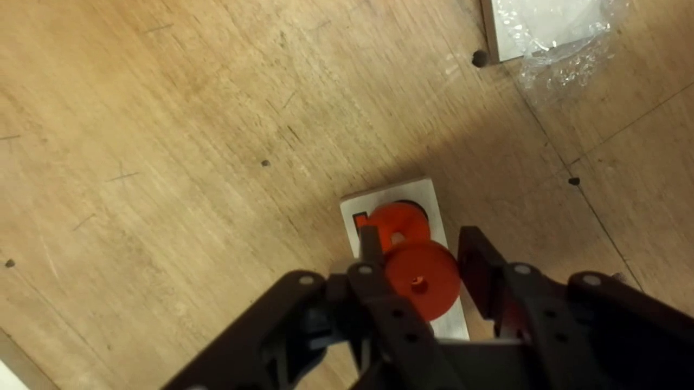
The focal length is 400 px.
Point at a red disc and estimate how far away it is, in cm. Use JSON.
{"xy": [420, 261], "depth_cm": 15.8}
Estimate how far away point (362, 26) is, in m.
0.215
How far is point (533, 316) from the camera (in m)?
0.095
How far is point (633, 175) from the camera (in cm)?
23.1
